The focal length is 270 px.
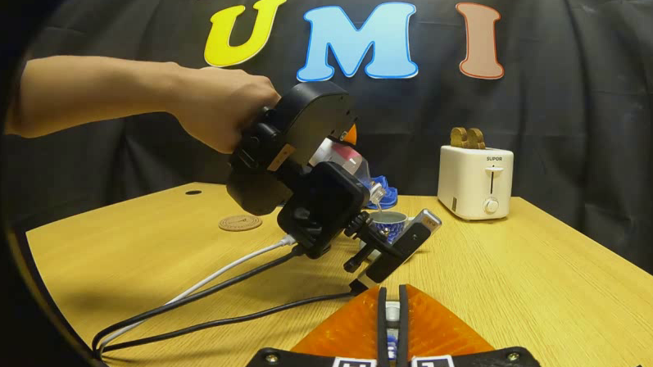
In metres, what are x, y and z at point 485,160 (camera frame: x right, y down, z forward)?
(0.306, -0.049, 0.438)

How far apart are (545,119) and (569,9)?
501 millimetres

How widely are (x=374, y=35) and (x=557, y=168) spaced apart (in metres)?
0.718

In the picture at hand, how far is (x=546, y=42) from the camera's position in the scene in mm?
498

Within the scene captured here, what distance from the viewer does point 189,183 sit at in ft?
3.034

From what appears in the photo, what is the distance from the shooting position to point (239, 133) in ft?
0.642

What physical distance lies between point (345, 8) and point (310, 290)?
2.748 feet

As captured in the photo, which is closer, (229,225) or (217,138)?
(217,138)

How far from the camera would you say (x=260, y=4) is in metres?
0.692

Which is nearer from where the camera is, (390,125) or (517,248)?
(517,248)

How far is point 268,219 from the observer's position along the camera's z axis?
56.6 centimetres

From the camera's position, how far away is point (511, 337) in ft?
0.503

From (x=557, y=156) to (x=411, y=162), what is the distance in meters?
0.458

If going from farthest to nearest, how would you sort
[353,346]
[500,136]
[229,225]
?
[500,136]
[229,225]
[353,346]

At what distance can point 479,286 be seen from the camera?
25.2 cm

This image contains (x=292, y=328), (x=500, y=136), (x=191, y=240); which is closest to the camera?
(x=292, y=328)

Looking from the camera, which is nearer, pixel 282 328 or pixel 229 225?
pixel 282 328

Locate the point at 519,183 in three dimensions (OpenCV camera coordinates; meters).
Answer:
(0.584, 0.004, 0.640)

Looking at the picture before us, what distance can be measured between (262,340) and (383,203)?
0.489 meters

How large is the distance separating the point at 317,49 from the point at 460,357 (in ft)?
2.680

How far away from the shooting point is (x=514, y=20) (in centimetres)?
52.1

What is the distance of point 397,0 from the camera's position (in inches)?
23.75

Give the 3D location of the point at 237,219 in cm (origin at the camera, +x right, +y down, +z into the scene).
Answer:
(-20.1, 8.8, 55.3)
